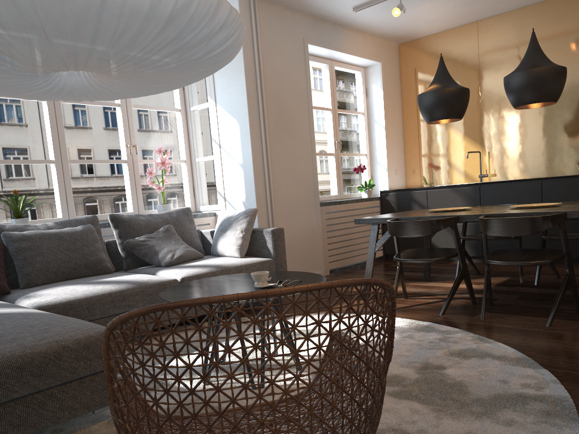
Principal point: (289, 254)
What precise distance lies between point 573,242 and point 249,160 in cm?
328

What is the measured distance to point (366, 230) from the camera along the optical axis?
20.4ft

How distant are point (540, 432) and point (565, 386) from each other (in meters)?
0.48

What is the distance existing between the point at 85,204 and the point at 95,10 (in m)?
52.6

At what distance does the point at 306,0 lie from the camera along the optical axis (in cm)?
489

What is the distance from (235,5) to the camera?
462cm

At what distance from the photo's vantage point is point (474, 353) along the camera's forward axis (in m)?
2.63

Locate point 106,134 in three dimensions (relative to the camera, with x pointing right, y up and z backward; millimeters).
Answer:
(-18403, 12060, -50305)

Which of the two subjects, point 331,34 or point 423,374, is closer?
point 423,374

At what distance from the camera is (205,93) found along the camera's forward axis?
50.6m

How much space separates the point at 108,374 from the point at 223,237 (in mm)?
3242

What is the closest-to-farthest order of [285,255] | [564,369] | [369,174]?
[564,369]
[285,255]
[369,174]

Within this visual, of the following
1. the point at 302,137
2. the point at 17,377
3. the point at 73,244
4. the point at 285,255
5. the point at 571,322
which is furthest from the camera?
the point at 302,137

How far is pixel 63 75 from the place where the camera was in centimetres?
216

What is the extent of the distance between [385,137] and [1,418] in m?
5.58

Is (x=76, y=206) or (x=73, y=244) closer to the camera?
(x=73, y=244)

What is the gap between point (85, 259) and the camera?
143 inches

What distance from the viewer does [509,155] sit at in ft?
19.3

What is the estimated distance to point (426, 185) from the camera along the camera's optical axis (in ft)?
21.8

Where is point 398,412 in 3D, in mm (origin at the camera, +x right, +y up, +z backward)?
(437, -633, -2006)

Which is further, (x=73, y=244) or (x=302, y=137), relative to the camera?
(x=302, y=137)

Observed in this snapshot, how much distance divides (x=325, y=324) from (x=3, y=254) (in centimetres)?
222

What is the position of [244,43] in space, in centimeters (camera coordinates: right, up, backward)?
(-42, 196, -464)
